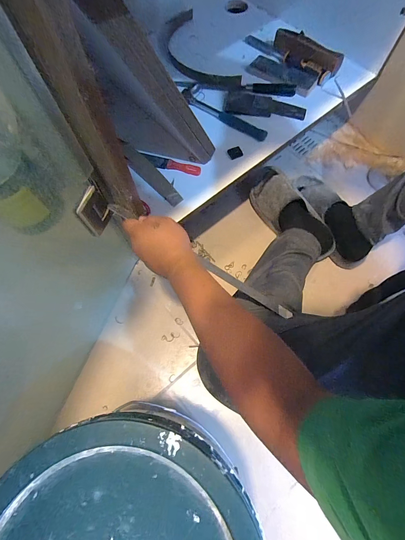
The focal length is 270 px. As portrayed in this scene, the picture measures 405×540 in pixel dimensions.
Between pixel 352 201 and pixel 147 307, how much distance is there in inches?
25.61

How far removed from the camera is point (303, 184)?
74.7 cm

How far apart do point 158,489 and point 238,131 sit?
69.8 cm

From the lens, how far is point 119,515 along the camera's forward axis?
0.272m

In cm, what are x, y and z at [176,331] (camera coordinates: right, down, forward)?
(-6.4, 15.0, 65.6)

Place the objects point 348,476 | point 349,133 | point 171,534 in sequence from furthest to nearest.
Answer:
point 349,133, point 171,534, point 348,476

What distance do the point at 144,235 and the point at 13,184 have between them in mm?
490

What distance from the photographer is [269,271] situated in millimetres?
532

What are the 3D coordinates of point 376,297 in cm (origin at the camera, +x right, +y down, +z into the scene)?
(28.1, 4.4, 43.3)

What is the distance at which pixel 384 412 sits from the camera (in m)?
0.187

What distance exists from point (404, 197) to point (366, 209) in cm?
7.4

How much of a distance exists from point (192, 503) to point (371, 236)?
61.9cm

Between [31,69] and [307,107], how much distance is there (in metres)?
0.640

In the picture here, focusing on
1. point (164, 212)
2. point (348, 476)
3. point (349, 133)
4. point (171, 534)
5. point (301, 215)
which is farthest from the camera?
point (349, 133)

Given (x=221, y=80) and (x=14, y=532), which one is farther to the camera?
(x=221, y=80)

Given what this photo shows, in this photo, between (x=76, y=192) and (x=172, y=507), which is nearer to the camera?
(x=172, y=507)

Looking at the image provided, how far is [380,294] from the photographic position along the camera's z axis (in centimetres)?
42.5

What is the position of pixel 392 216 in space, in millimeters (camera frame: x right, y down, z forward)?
(412, -116, 580)

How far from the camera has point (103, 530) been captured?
26.8 cm

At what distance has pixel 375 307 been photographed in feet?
1.245

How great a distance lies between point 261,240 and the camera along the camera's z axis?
737 millimetres

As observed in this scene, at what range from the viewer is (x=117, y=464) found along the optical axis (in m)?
0.284

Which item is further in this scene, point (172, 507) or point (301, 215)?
point (301, 215)
